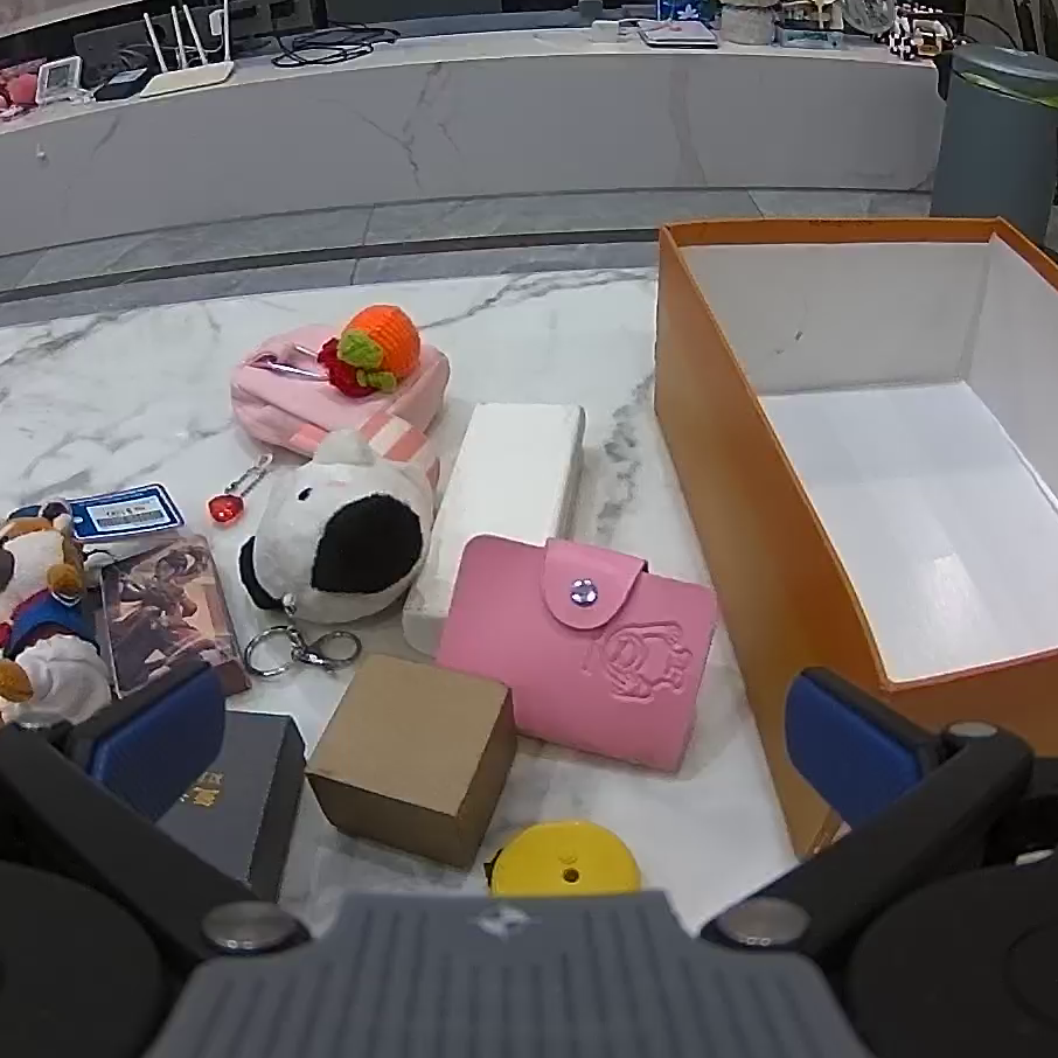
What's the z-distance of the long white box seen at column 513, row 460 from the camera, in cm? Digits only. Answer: 42.7
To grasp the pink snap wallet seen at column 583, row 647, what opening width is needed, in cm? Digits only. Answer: 9.9
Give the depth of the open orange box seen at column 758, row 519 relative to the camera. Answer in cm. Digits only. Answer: 31.7
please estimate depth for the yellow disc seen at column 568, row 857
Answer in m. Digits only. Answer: 0.276
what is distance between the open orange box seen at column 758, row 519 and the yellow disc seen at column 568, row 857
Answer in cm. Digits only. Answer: 14.1
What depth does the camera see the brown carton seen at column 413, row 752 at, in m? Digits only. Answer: 0.286
